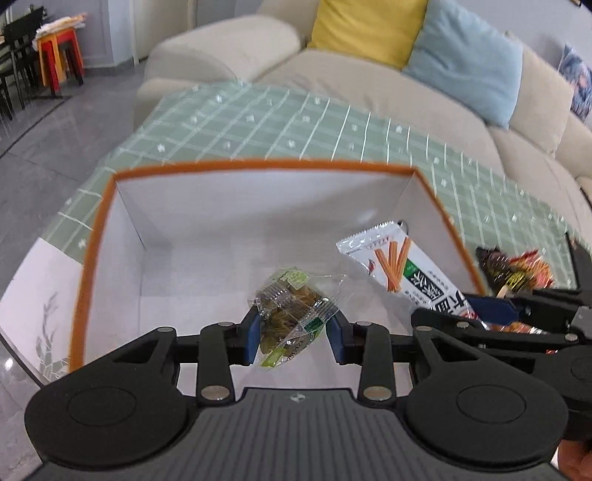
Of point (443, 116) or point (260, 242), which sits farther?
point (443, 116)

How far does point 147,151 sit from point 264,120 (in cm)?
21.6

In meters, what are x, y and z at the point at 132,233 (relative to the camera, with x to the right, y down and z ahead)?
(-0.165, -0.014, 0.241)

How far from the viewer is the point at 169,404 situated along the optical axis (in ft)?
0.170

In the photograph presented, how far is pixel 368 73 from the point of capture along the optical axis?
0.704 meters

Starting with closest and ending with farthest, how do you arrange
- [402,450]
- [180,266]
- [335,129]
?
[402,450] < [180,266] < [335,129]

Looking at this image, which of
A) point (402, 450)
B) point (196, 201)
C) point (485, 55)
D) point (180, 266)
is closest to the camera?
point (402, 450)

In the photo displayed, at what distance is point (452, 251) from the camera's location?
0.711 ft

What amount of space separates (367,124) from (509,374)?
559mm

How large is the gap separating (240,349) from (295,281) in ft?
0.183

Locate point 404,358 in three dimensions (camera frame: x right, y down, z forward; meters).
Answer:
(0.039, 0.040, 0.089)

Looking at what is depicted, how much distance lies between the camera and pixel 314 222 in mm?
302

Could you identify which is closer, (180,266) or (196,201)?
(196,201)

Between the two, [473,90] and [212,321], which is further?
[473,90]

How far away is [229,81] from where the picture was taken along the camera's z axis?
55.3cm

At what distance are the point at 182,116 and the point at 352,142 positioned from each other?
320 mm

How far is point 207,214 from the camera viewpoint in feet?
0.854

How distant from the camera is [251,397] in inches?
2.32

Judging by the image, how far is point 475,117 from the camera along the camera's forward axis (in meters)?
0.701

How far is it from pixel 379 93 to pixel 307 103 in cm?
23.1

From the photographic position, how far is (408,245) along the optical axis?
0.655ft

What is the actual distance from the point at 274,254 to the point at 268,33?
82.3cm

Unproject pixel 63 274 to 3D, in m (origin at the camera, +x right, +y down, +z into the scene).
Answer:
(-0.281, 0.033, 0.242)
